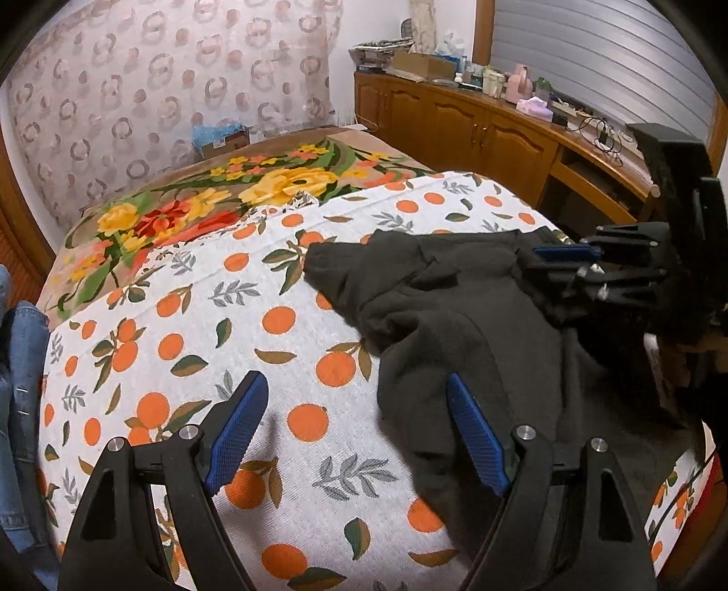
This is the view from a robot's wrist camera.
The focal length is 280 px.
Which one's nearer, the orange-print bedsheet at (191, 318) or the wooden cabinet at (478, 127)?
The orange-print bedsheet.
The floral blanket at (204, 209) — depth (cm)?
72.8 centimetres.
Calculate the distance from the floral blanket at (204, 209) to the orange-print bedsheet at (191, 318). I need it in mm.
726 millimetres.
